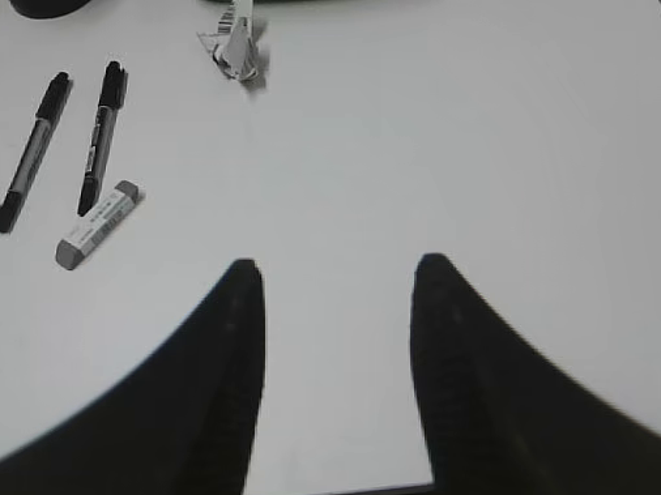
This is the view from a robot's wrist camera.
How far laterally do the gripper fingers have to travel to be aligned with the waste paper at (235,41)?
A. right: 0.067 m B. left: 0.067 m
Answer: B.
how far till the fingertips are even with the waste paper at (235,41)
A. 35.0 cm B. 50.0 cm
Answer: A.
